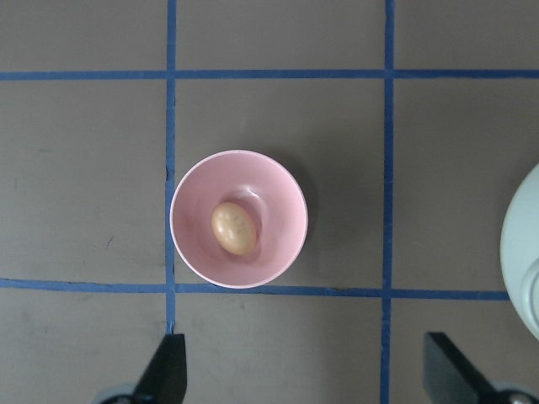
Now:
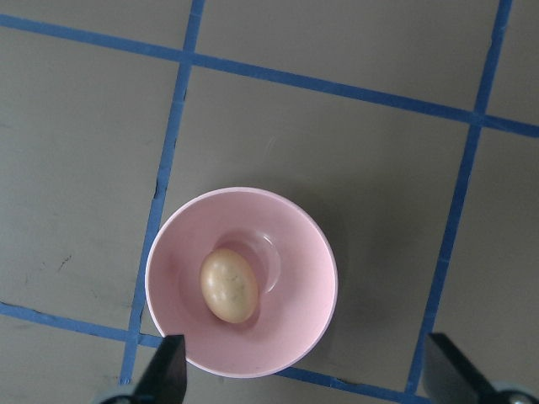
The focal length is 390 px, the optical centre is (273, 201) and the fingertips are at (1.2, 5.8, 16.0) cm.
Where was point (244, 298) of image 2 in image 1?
[246, 232]
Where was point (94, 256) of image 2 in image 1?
[130, 232]
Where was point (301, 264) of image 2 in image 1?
[283, 204]
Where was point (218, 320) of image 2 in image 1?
[231, 255]
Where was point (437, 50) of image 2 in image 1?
[348, 31]
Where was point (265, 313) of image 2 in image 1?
[265, 247]
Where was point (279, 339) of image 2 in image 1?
[276, 259]
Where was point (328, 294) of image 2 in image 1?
[302, 215]
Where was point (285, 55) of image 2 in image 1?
[240, 58]
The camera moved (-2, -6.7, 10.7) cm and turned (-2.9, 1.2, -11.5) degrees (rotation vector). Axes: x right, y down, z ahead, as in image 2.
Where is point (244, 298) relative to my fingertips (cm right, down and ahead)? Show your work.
Match in image 1: (246, 232)
Lens distortion: small
Without the rotation = (246, 232) rotated by (2.9, -1.2, 11.5) degrees = (234, 206)
Shift in y = 206 - 298 = -92 px
Pixels from centre = 206 - 201 = 5 px
Depth = (focal length * move down - pixels from centre * move ahead) / shift = (390 * (-6.7) - 5 * 10.7) / (-92) = (-2613 - 53.5) / (-92) = -2666.5 / (-92) = 29.0 cm
Right of the camera = (x - centre x) * depth / focal length = (244 - 273) * 29.0 / 390 = -2.2 cm
Down from the camera = (y - centre y) * depth / focal length = (298 - 201) * 29.0 / 390 = 7.2 cm
Offset = (right, down, depth) - fingertips = (-2.2, 7.2, 29.0) - (1.2, 5.8, 16.0) = (-3.4, 1.4, 13.0) cm
Between the fingers? no
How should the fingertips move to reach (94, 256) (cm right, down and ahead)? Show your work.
Match in image 1: (130, 232)
Lens distortion: small
Without the rotation = (130, 232) rotated by (2.9, -1.2, 11.5) degrees = (119, 182)
Shift in y = 182 - 256 = -74 px
Pixels from centre = 182 - 201 = -19 px
Depth = (focal length * move down - pixels from centre * move ahead) / shift = (390 * (-6.7) - (-19) * 10.7) / (-74) = (-2613 - (-203.3)) / (-74) = -2409.7 / (-74) = 32.6 cm
Right of the camera = (x - centre x) * depth / focal length = (94 - 273) * 32.6 / 390 = -15.0 cm
Down from the camera = (y - centre y) * depth / focal length = (256 - 201) * 32.6 / 390 = 4.6 cm
Offset = (right, down, depth) - fingertips = (-15.0, 4.6, 32.6) - (1.2, 5.8, 16.0) = (-16.2, -1.2, 16.6) cm
Between the fingers? no
